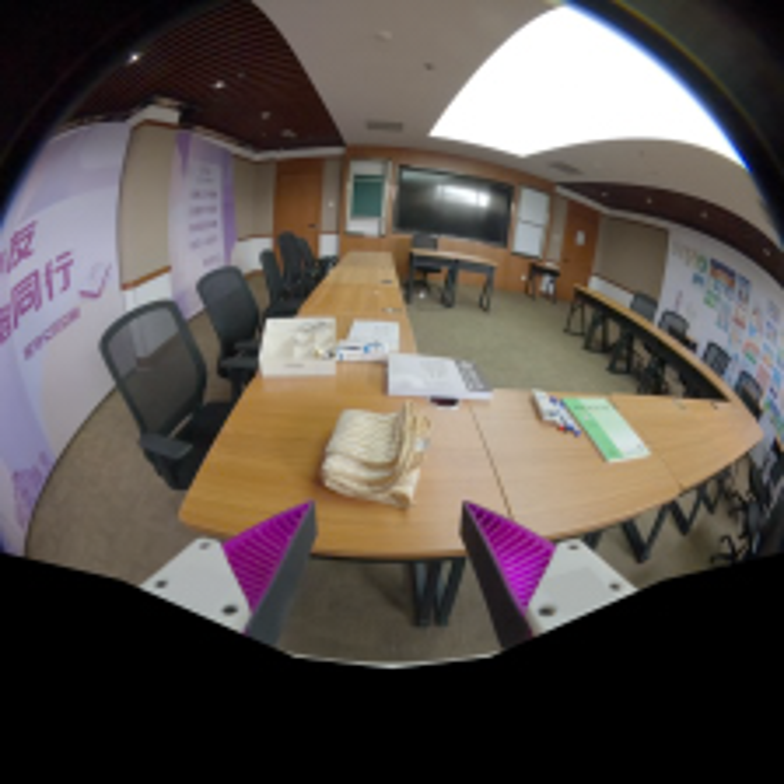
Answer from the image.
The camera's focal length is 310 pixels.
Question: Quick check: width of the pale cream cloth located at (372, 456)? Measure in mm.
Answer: 160 mm

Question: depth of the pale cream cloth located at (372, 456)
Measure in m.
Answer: 0.519 m

